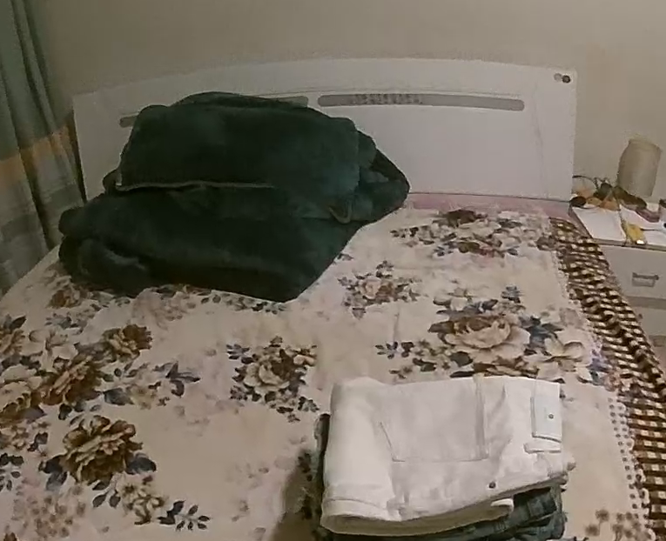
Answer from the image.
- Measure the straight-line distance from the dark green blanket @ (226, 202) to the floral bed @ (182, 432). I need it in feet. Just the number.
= 2.1
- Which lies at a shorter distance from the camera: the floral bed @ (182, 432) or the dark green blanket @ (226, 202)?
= floral bed
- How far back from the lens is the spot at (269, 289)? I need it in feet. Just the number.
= 4.1
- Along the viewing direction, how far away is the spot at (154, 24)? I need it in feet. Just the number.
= 5.4
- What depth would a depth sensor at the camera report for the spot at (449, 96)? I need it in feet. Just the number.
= 5.6
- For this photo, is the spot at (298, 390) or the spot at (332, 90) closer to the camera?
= spot at (298, 390)
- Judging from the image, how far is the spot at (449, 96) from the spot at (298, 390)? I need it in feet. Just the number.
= 3.8
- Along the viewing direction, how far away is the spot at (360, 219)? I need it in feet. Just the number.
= 5.1
